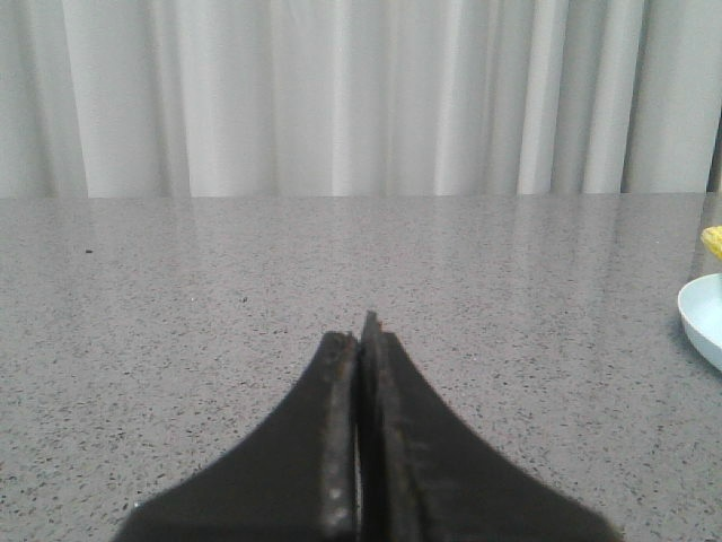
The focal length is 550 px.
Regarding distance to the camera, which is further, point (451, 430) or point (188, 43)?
point (188, 43)

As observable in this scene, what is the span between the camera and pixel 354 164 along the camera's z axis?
709mm

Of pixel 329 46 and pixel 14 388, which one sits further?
pixel 329 46

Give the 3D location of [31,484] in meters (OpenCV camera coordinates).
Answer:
(-0.138, 0.100, 0.233)

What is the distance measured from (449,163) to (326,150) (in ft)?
0.520

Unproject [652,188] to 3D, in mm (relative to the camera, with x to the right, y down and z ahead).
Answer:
(387, -77, 743)

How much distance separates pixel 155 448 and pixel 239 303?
0.521ft

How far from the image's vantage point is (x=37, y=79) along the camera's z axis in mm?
687

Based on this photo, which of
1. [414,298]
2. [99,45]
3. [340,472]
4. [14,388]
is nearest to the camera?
[340,472]

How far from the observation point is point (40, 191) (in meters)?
0.726

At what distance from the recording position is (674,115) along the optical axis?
2.329ft

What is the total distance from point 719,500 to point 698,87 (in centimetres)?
61.9

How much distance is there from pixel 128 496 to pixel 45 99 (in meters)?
0.622

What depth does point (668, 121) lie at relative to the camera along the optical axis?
71.4 centimetres

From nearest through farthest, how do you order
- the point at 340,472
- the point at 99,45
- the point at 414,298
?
the point at 340,472 → the point at 414,298 → the point at 99,45

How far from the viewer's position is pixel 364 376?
0.108 metres

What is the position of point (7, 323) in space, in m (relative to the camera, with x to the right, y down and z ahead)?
(-0.239, 0.052, 0.376)

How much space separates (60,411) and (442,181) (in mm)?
535

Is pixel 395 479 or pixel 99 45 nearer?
pixel 395 479

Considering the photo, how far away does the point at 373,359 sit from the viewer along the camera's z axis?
10.5 cm

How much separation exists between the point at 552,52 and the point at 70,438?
0.632 meters

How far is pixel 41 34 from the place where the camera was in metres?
0.667

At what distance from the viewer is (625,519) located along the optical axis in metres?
0.213
